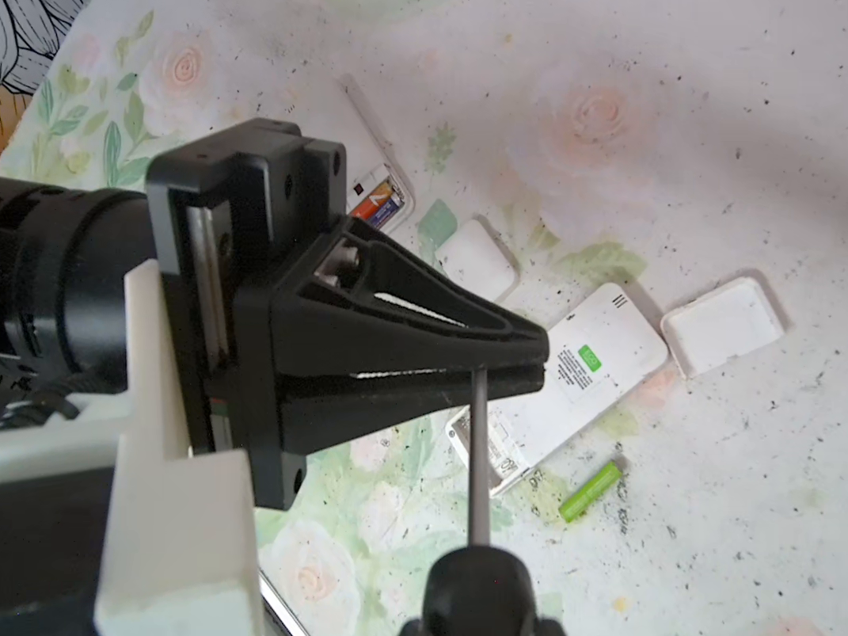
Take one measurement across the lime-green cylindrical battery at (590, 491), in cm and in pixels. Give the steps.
True size ~ 4.2 cm
Edge pixels: (562, 517), (618, 467)
Apparent size = sqrt((618 - 562)**2 + (517 - 467)**2) = 75 px
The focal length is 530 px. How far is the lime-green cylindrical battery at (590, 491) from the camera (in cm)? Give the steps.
Distance from the camera = focal length * true size / apparent size = 530 * 4.2 / 75 = 29.7 cm
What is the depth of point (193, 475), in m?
0.09
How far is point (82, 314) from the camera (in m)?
0.15
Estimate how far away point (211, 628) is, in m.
0.08
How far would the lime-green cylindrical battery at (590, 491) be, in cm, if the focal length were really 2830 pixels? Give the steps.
Distance from the camera = focal length * true size / apparent size = 2830 * 4.2 / 75 = 158.5 cm
